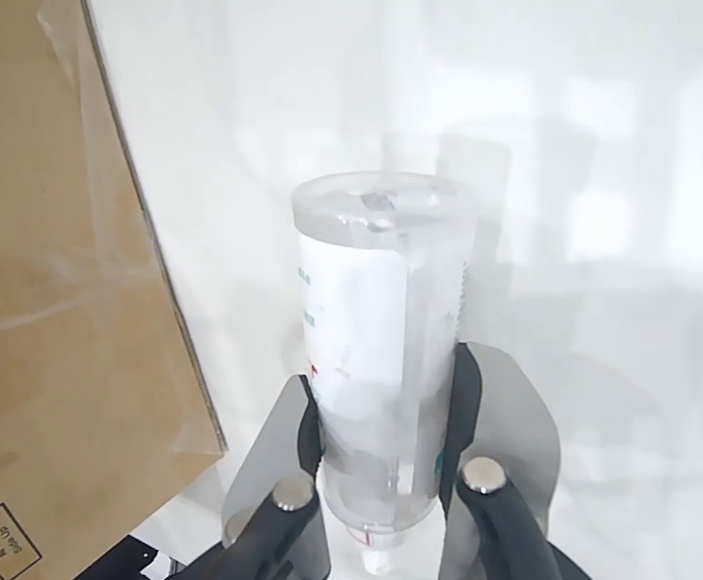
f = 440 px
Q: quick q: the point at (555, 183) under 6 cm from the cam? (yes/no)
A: no
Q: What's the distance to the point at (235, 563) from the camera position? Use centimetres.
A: 6.7 cm
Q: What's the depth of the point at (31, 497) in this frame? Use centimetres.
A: 18.1 cm
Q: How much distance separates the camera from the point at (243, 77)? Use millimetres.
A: 169 mm
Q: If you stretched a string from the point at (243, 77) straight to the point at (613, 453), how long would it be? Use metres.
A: 0.186 m
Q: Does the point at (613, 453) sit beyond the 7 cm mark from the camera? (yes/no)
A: yes
